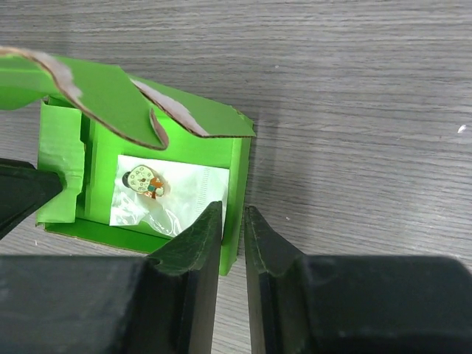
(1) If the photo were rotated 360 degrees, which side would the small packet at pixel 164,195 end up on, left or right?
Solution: Left.
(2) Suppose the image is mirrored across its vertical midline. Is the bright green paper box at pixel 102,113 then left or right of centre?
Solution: Right.
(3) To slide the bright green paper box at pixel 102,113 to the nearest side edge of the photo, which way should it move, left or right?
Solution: Left.
